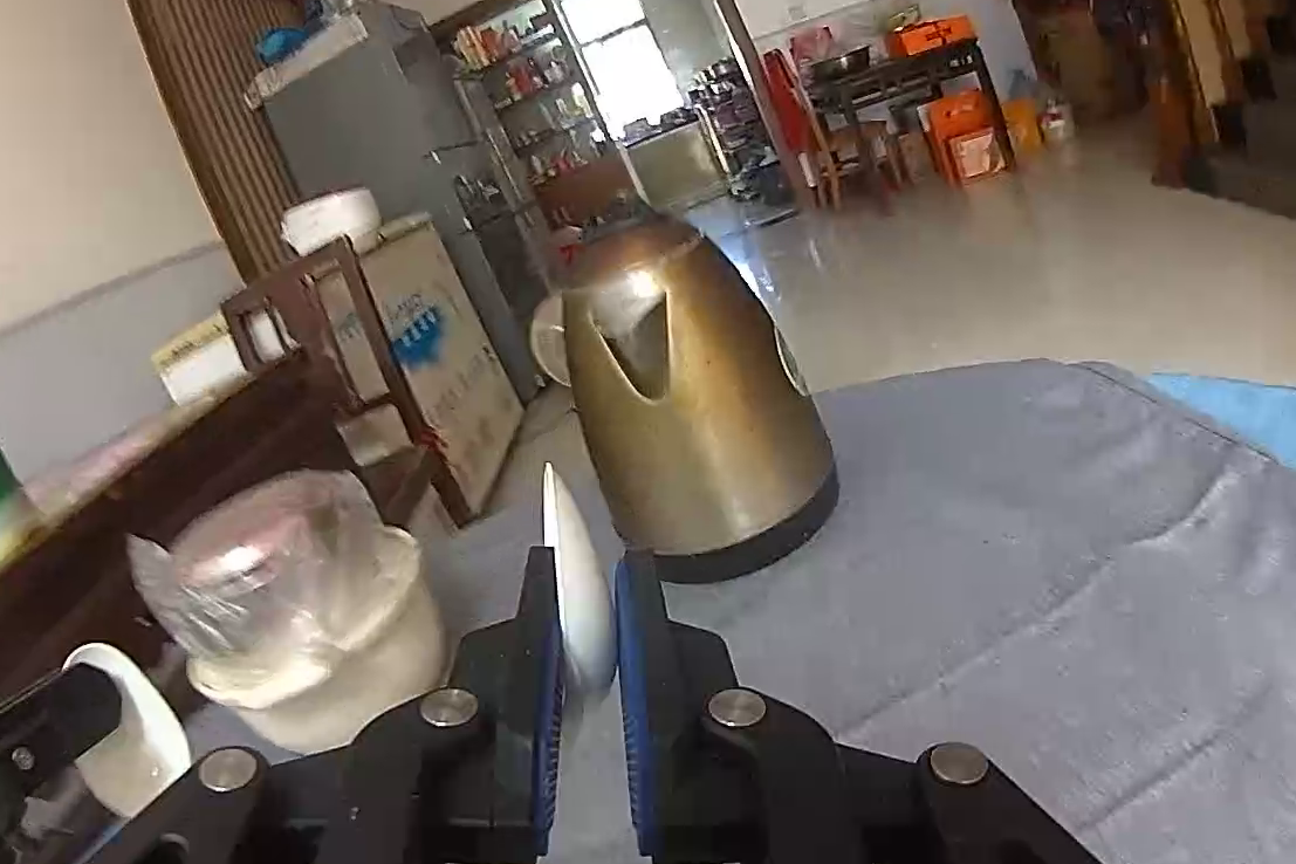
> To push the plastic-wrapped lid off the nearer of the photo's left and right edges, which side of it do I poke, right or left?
Right.
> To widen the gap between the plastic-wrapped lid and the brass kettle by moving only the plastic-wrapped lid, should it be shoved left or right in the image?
Left.
